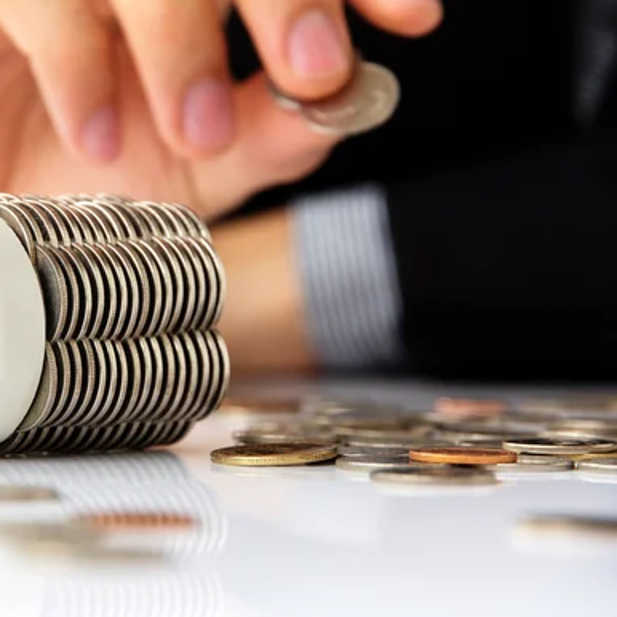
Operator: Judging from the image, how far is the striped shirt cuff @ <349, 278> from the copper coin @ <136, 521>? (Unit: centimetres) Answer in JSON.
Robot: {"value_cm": 33.4}
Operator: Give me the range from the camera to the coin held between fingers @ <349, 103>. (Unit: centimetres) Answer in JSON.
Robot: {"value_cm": 43.0}
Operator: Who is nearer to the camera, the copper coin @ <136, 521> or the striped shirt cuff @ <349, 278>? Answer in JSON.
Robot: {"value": "copper coin"}
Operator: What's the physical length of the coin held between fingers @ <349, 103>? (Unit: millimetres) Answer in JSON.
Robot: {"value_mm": 27}
